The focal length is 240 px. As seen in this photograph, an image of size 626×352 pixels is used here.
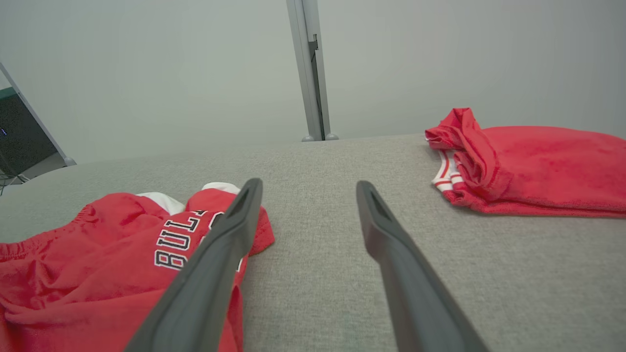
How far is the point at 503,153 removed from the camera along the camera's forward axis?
9.16 inches

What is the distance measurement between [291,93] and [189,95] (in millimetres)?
309

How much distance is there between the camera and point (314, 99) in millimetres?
668

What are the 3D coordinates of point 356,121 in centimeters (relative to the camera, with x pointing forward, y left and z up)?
(68.3, -12.7, 14.5)

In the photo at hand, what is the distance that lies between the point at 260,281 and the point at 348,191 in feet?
0.43

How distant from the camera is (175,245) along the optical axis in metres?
0.15

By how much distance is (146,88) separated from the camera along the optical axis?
0.71 meters

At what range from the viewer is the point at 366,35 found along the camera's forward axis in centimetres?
56.1

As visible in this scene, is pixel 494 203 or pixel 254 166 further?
pixel 254 166

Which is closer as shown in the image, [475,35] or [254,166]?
[254,166]

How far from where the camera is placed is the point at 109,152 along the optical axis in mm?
874

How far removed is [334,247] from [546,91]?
716mm

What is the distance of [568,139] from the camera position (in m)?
0.25

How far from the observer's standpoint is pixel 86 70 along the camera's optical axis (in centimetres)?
70.2

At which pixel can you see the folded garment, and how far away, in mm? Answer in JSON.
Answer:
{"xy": [527, 166], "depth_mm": 220}

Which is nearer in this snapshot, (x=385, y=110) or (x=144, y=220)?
(x=144, y=220)

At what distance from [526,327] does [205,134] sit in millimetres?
821

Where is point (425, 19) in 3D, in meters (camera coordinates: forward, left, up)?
(0.526, -0.253, 0.343)
